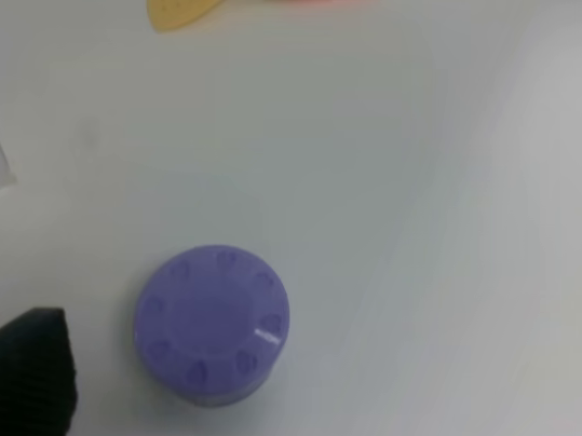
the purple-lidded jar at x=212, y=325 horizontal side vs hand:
left
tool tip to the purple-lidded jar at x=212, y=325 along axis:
0.176 metres
